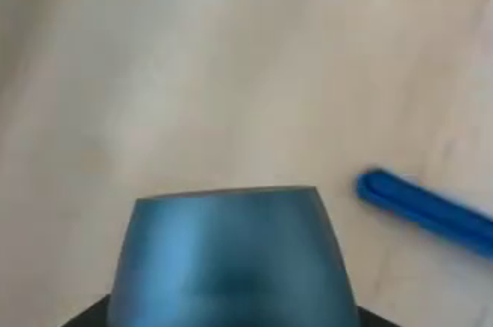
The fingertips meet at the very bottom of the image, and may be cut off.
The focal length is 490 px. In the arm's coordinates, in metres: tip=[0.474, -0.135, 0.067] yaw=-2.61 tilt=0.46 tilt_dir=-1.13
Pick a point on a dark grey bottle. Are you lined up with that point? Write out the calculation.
Dark grey bottle: pixel (233, 296)
Where the gripper would land: (226, 317)
Gap right in the image ≈ -0.004 m
Gap up in the image ≈ 0.006 m
Image right, in the arm's axes = (cos(yaw), sin(yaw)) = (cos(-2.61), sin(-2.61)) = (-0.862, -0.507)
Image up, in the arm's axes = (-sin(yaw), cos(yaw)) = (0.507, -0.862)
Move = gap right * image right + gap up * image up = -0.004 * (-0.862, -0.507) + 0.006 * (0.507, -0.862) = (0.006, -0.003) m
New position = tip + move = (0.474, -0.135) + (0.006, -0.003) = (0.480, -0.138) m
Distance to move = sqrt(0.006^2 + (-0.003)^2) = 0.007 m
Lined up (within 0.02 m)? 0.007 < 0.02, so yes
